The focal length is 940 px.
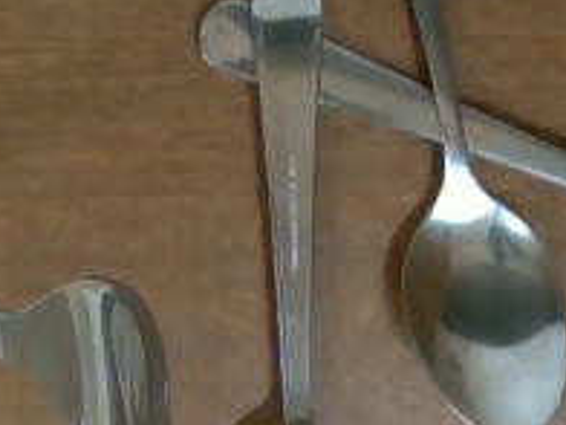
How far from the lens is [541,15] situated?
262 millimetres

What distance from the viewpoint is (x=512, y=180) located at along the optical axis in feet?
0.859

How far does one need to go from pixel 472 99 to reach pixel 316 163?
0.147ft

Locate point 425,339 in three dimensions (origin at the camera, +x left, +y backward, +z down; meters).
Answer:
(-0.036, -0.248, 0.033)

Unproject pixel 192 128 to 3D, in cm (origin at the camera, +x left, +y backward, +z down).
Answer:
(2.5, -25.3, -2.2)

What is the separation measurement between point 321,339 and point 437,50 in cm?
8.3

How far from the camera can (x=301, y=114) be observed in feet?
0.835

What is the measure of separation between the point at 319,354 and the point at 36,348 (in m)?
0.078

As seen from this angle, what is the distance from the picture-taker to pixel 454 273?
25.1 cm

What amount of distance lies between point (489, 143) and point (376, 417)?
3.15 inches

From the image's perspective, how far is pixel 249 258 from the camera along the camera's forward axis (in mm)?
256

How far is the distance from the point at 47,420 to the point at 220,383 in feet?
0.161

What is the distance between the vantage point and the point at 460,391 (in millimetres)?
242

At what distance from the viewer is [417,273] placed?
0.255 meters

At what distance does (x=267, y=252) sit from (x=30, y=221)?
6.5 cm

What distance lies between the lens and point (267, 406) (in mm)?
259

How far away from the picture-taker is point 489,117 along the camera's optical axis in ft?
0.857

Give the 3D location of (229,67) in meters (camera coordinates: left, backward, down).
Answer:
(0.015, -0.253, -0.038)
